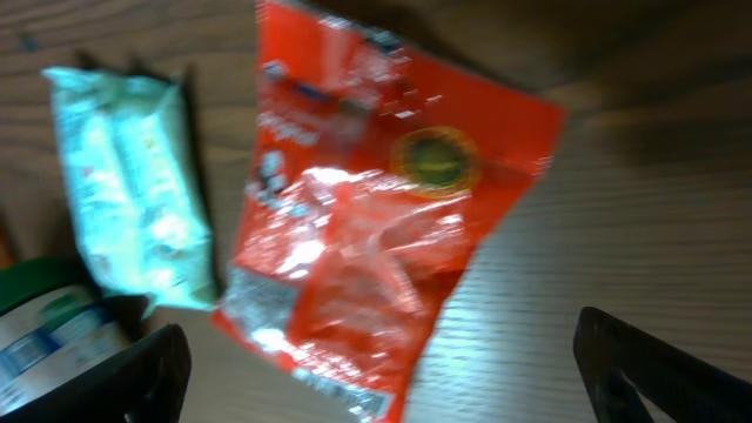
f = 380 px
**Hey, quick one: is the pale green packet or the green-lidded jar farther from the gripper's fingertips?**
The green-lidded jar.

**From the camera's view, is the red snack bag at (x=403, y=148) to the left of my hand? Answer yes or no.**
No.

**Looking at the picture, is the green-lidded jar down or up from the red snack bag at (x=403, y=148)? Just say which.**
Down.

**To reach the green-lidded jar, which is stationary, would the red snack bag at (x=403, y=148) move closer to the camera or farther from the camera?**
Farther.

